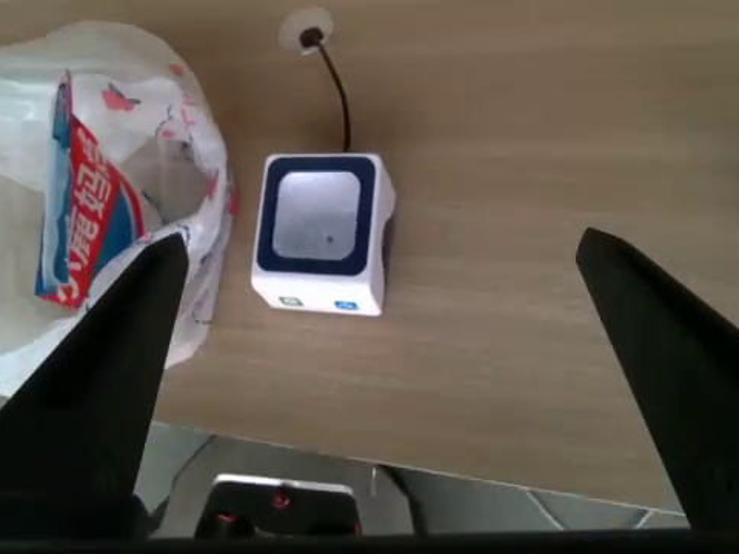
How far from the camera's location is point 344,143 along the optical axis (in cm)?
45.6

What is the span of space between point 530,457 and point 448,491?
749mm

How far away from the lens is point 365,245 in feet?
1.166

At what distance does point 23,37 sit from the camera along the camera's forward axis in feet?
1.925

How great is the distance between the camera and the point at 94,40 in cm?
41.3

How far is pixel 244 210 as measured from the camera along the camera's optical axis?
453 millimetres

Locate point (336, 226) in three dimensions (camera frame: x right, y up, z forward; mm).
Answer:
(-24, 36, 365)

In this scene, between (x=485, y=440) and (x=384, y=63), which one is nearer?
(x=485, y=440)

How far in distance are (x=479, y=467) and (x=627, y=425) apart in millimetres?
103

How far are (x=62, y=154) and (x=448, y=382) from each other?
1.008ft

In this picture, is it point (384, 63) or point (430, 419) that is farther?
point (384, 63)

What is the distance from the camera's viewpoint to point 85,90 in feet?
1.228

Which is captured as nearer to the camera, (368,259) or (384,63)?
(368,259)

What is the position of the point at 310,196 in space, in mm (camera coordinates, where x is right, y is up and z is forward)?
(-44, 60, 373)

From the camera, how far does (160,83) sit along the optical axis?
0.372 m

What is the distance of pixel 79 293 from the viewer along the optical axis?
326 millimetres

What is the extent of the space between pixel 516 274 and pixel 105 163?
332mm

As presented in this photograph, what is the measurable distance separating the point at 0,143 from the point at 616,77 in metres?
0.538

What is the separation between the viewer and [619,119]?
16.41 inches

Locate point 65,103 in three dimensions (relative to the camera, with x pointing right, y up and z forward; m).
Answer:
(-0.199, 0.114, 0.319)

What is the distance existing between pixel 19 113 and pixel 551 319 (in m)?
0.433
